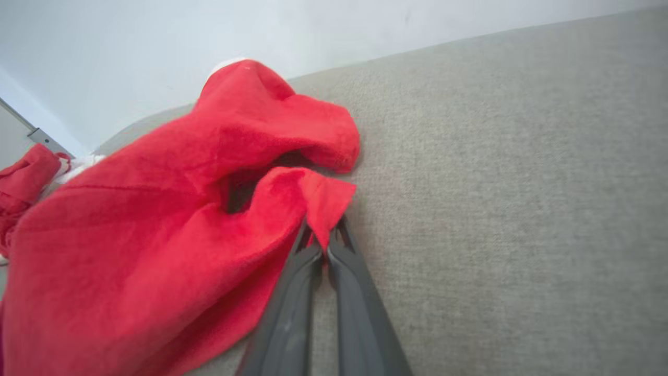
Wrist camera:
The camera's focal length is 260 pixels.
Of pixel (240, 78) and pixel (119, 183), which has the smaller depth?
pixel (119, 183)
How far is pixel (498, 309) from me, looking through this camera? Answer in cm.
9.8
Checking: how far is pixel (423, 308) from my camera right now? Answer in cm.
10.7
How far does the camera sit from pixel (610, 31)? Answer in cm.
20.3
